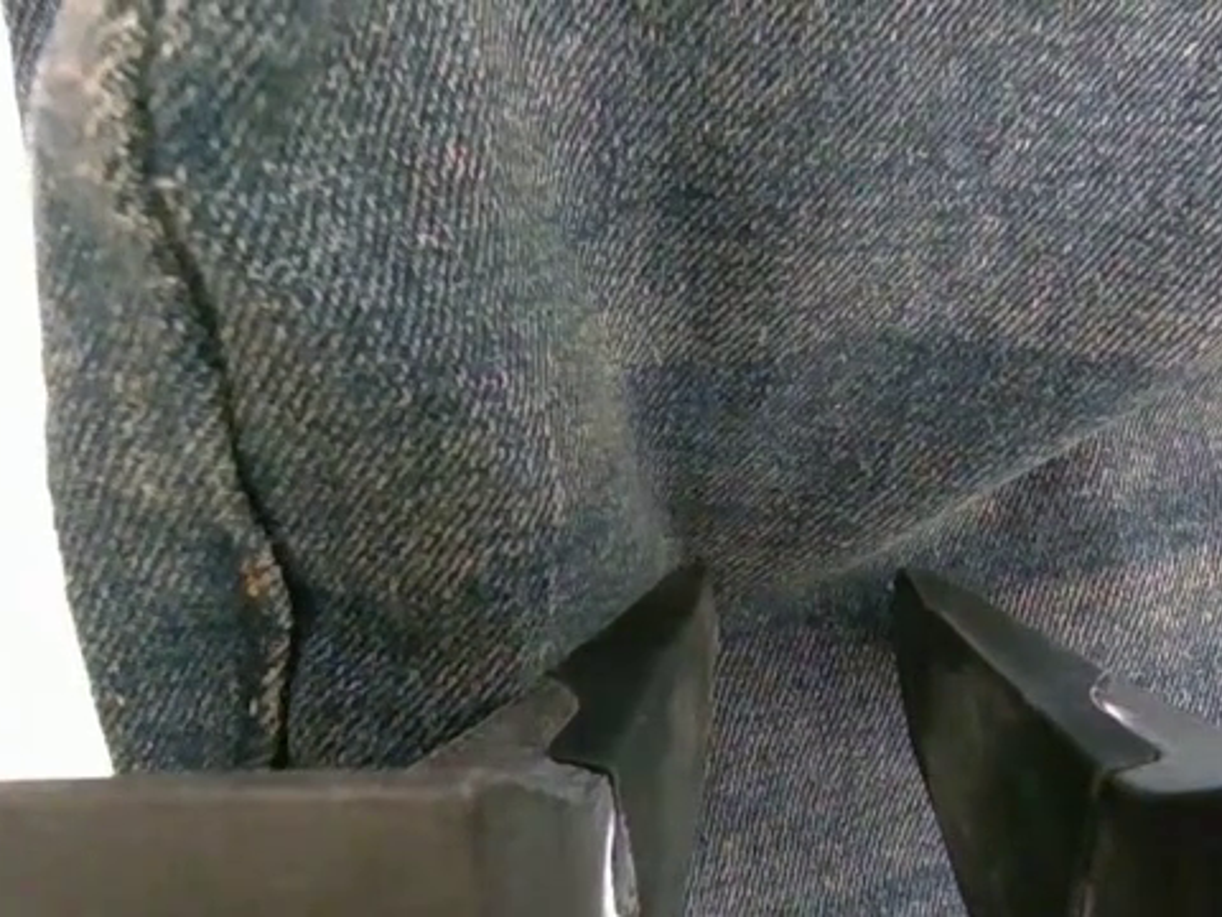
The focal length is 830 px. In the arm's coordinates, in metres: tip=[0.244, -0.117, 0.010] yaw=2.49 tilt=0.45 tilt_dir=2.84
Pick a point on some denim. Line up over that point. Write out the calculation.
Denim: at (790, 459)
Where the gripper would land: (784, 603)
Gap right in the image ≈ -0.002 m
Gap up in the image ≈ 0.021 m
Image right, in the arm's axes = (cos(yaw), sin(yaw)) = (cos(2.49), sin(2.49)) = (-0.795, 0.606)
Image up, in the arm's axes = (-sin(yaw), cos(yaw)) = (-0.606, -0.795)
Move = gap right × image right + gap up × image up = -0.002 × (-0.795, 0.606) + 0.021 × (-0.606, -0.795) = (-0.011, -0.018) m
New position = tip + move = (0.244, -0.117) + (-0.011, -0.018) = (0.233, -0.135) m
Distance to move = √((-0.011)² + (-0.018)²) = 0.021 m
Already lined up (within 0.02 m)? 0.021 ≥ 0.02, so no
